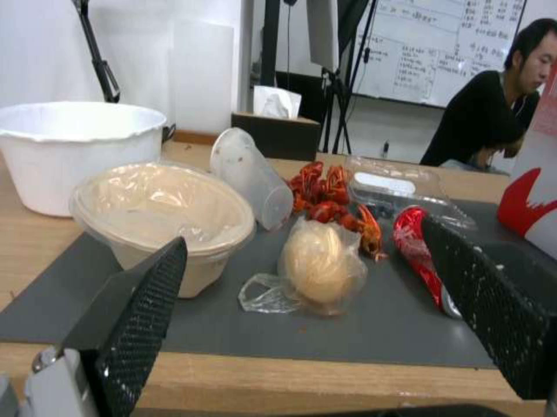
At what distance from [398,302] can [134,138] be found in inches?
14.72

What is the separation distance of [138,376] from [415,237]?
37.1 cm

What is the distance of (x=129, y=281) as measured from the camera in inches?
3.15

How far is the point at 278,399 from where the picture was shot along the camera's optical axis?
0.719 ft

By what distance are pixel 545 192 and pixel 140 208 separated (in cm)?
62.8

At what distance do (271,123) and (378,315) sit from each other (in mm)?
491

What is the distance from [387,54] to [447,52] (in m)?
0.537

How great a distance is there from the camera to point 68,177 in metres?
0.355

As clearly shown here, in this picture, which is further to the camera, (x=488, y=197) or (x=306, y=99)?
(x=306, y=99)

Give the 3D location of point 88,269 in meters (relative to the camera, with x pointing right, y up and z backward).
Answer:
(-0.206, -0.048, -0.306)

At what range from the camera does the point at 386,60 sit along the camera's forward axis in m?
2.414

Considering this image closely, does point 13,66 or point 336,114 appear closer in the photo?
point 13,66

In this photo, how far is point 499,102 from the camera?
5.015 ft

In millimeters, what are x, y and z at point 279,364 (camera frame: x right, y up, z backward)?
(2, -97, -237)

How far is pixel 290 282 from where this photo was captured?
0.950 ft

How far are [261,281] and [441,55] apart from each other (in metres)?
2.777

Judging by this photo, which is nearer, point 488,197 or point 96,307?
point 96,307

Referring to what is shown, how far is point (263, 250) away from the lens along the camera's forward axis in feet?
1.227

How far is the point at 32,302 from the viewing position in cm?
26.1

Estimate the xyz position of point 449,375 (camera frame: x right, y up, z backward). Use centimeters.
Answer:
(15.2, -10.9, -24.8)

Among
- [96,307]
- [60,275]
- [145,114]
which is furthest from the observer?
[145,114]

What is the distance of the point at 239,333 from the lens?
0.847ft

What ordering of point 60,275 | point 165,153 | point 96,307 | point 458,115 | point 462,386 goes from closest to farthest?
point 96,307
point 462,386
point 60,275
point 165,153
point 458,115
